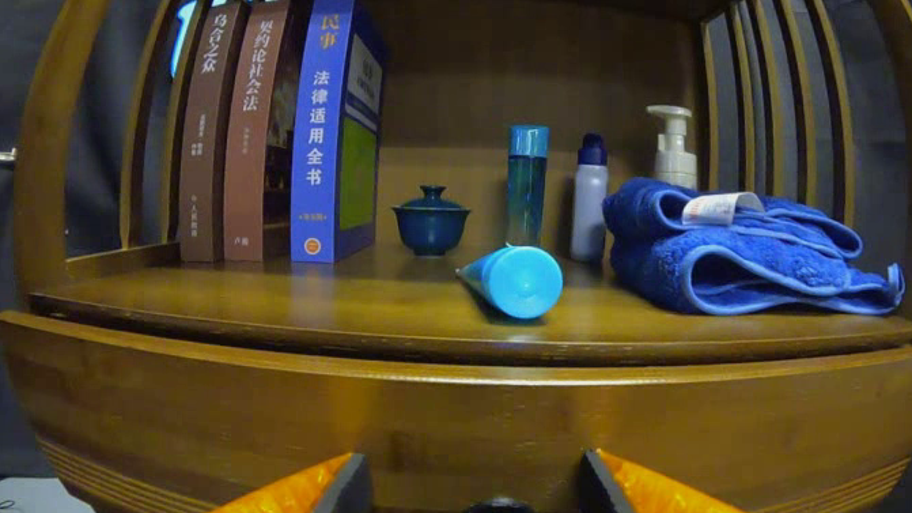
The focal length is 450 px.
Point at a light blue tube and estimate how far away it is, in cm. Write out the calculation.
Location: (509, 278)
Endpoints: (486, 299), (555, 262)
Span in the image = sqrt((555 - 486)^2 + (299 - 262)^2) = 78 px
Real span: about 3.3 cm
Distance = focal length * real span / span in the image = 450 * 3.3 / 78 = 19.0 cm
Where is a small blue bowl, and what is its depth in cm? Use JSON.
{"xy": [431, 217], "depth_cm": 37.7}
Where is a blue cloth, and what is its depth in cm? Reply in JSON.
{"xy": [757, 264], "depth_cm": 19.5}
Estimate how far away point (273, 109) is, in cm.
30.5
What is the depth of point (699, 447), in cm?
13.8
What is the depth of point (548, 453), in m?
0.137
